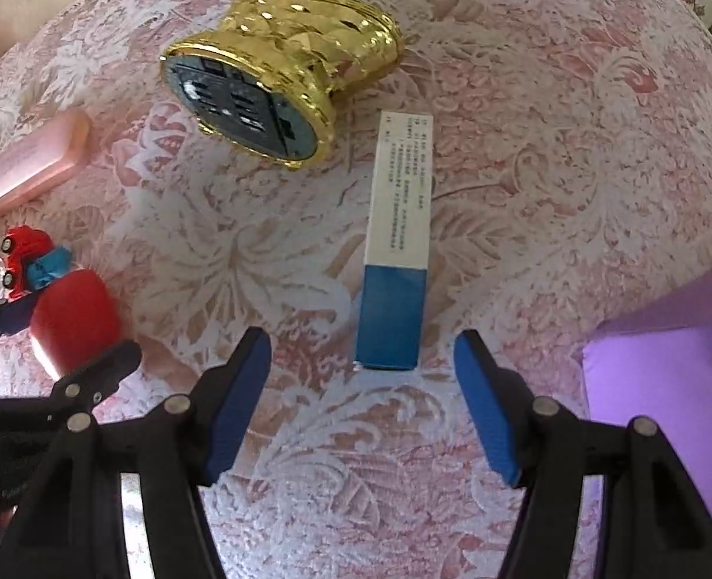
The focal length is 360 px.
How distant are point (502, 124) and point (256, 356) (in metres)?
0.174

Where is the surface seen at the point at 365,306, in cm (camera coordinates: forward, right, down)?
(13.6, 0.4, 0.6)

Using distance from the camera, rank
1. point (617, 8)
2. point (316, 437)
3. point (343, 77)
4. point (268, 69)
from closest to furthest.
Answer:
point (268, 69) → point (343, 77) → point (316, 437) → point (617, 8)

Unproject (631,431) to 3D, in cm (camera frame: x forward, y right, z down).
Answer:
(6.1, 6.3, 3.6)

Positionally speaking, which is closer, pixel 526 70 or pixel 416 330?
pixel 416 330

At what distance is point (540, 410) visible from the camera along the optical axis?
0.073m

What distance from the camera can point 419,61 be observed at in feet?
0.609

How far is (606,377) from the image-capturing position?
134mm

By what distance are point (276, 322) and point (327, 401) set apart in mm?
44

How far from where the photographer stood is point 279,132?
14.3 centimetres

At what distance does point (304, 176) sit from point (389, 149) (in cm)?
5.3

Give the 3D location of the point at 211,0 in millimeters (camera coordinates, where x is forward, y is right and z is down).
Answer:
(209, -122, -233)

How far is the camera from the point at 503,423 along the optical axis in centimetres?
7.3

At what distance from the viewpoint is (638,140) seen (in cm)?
17.1

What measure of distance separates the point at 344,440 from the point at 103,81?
31.6cm

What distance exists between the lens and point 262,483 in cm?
16.0

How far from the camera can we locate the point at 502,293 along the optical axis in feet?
0.542

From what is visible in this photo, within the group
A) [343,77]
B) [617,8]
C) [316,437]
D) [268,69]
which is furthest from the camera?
[617,8]

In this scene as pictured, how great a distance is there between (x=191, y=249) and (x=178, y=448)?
13.5 cm

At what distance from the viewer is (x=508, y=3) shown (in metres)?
0.192

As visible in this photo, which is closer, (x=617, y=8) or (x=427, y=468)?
(x=427, y=468)

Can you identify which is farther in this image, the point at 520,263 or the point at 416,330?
the point at 520,263

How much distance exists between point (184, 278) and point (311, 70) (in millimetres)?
121
